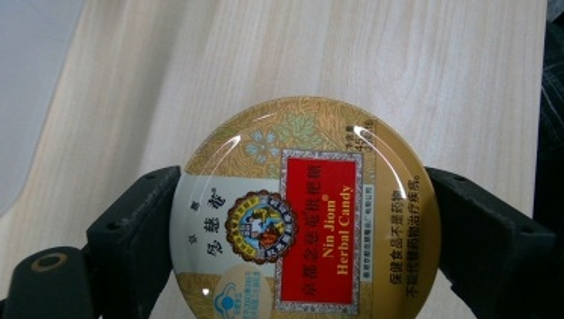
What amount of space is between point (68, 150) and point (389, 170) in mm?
134

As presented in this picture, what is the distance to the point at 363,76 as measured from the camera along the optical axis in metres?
0.16

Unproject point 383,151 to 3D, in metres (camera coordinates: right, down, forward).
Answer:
(0.025, -0.002, 0.084)

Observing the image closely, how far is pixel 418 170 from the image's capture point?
8.4 centimetres

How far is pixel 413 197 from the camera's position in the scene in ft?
0.27

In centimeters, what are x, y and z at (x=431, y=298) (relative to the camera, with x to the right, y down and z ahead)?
(6.4, 6.0, 14.1)

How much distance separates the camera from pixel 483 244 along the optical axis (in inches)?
2.94

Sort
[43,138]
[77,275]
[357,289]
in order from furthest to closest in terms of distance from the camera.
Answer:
[43,138] > [357,289] > [77,275]

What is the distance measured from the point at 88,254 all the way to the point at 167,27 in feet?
0.40

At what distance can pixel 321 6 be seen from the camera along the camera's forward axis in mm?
160

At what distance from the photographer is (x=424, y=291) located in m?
0.08

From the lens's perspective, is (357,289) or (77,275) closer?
(77,275)

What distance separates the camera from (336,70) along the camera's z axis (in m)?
0.15

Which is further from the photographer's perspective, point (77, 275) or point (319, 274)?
point (319, 274)

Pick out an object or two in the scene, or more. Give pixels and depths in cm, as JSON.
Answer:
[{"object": "round herbal candy tin", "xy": [306, 221], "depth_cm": 8.1}]

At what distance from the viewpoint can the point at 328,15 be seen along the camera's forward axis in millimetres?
160

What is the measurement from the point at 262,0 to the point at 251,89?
0.04 meters

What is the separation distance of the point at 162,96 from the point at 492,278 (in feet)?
0.45
